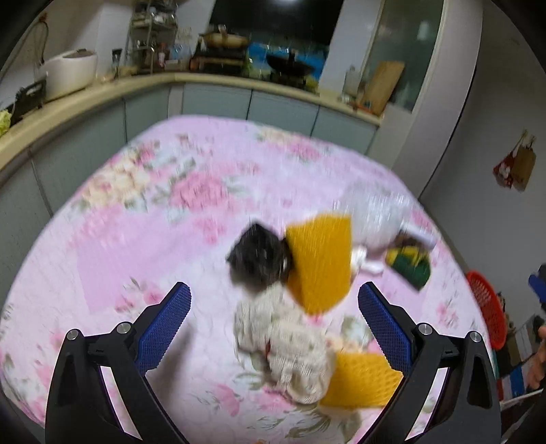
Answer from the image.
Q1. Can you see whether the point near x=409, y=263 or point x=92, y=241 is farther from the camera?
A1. the point near x=409, y=263

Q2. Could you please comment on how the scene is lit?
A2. The scene is brightly and fairly evenly lit.

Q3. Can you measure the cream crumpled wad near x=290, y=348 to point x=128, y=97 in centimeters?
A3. 84.8 cm

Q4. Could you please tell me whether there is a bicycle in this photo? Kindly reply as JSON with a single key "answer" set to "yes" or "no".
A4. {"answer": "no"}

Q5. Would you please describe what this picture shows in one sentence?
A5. A dark two-fingered gripper reaches over a table with a floral cloth, where several crumpled white, black and yellow items lie in a pile, with a kitchen counter in the background.

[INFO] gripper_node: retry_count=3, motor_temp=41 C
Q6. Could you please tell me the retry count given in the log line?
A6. 3 retries

